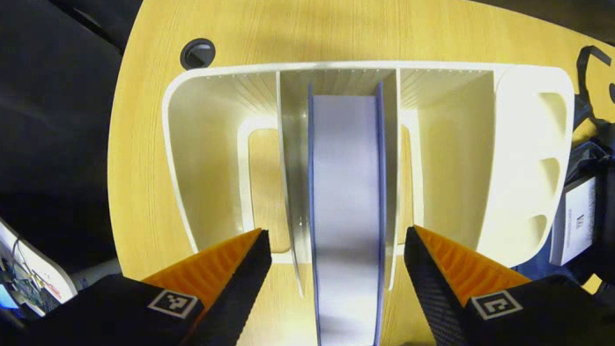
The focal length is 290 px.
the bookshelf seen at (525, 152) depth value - 17.4 centimetres
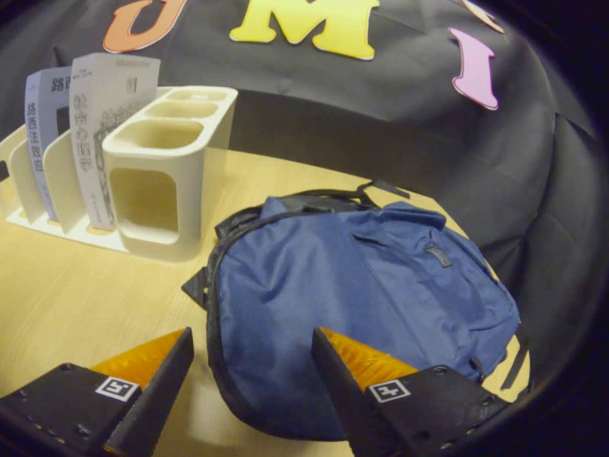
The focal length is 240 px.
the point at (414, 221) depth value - 36.5 centimetres
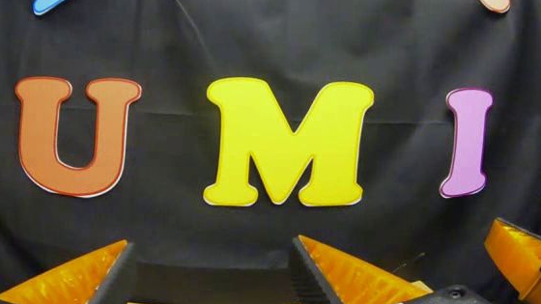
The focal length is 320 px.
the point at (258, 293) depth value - 64.6 centimetres
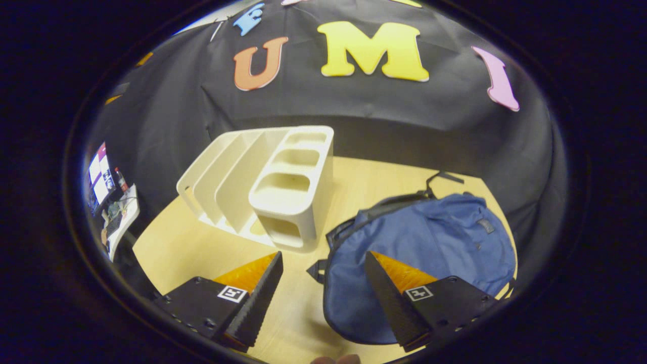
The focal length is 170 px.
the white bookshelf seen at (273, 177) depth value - 28.9 centimetres
